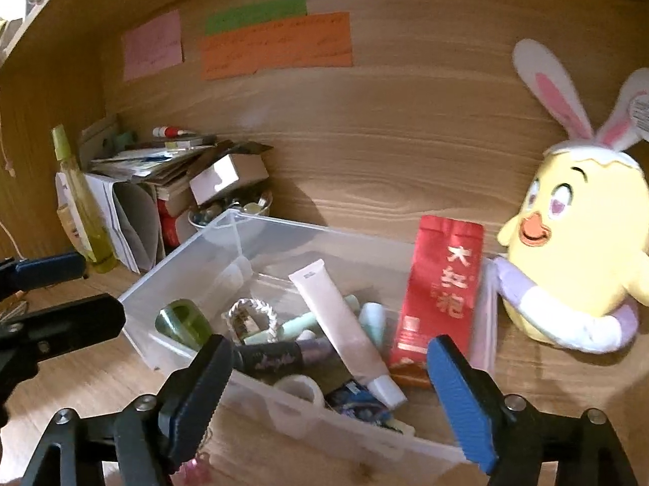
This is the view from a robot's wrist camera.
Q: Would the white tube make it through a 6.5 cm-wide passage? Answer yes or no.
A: yes
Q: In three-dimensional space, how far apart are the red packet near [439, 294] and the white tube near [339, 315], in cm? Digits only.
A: 8.0
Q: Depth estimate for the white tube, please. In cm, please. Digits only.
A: 24.3
